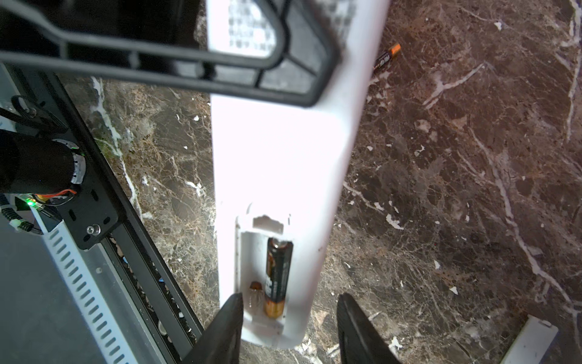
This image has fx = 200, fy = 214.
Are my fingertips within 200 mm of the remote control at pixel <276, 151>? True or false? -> true
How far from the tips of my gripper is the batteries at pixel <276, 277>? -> approx. 0.7 in
